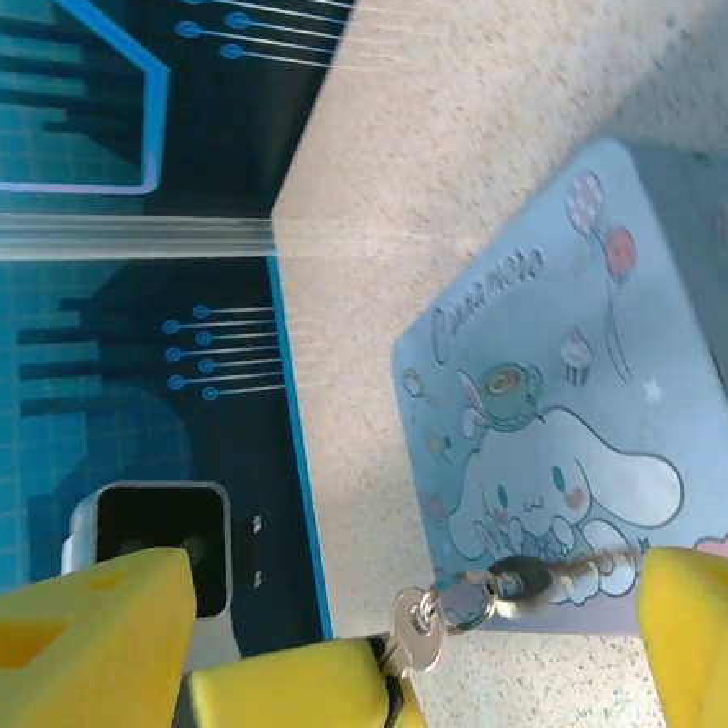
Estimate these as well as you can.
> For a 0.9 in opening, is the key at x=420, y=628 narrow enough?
yes
